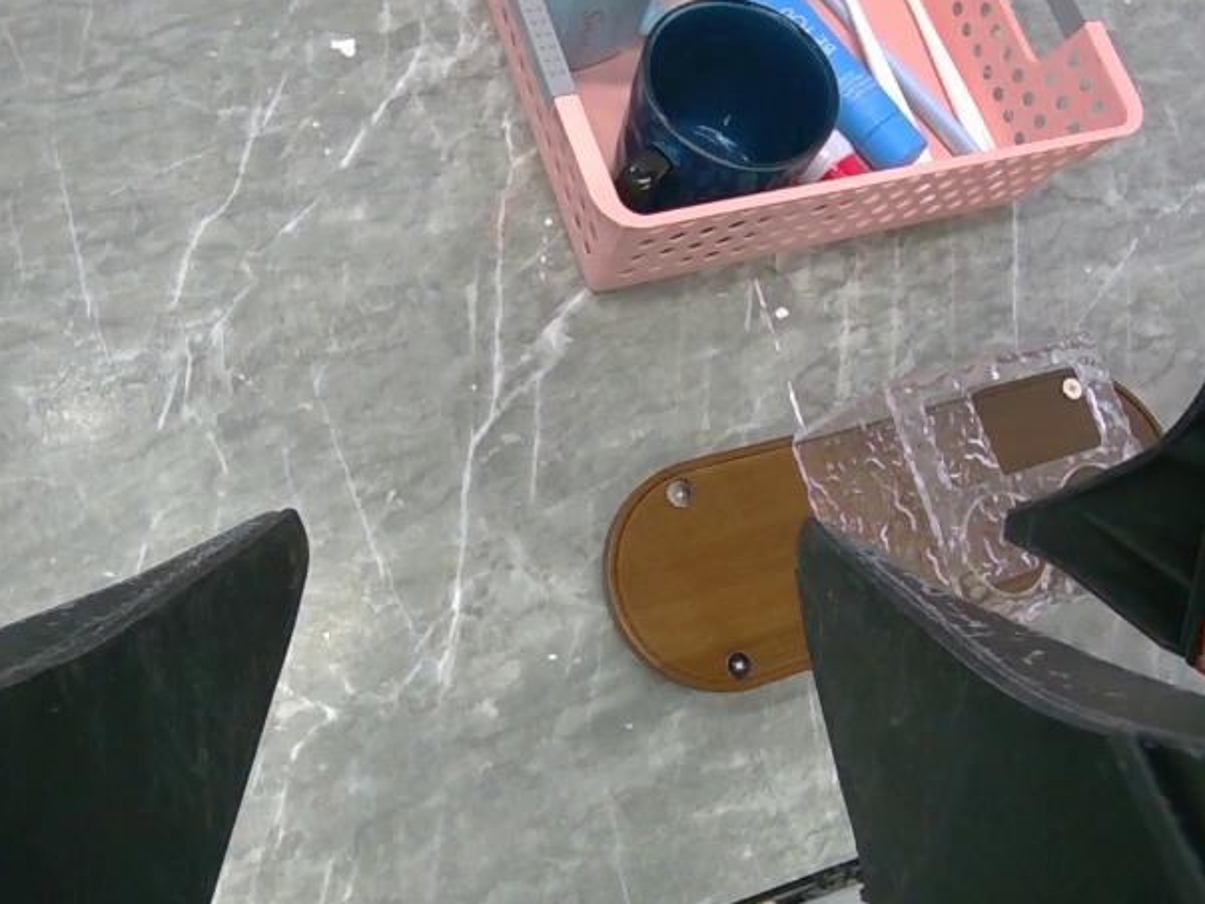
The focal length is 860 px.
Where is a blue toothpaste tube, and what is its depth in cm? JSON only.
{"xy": [874, 128], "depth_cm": 45.8}
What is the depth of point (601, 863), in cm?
35.5
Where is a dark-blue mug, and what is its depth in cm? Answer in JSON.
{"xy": [735, 84], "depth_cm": 41.9}
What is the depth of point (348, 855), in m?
0.335
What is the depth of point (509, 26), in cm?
42.3
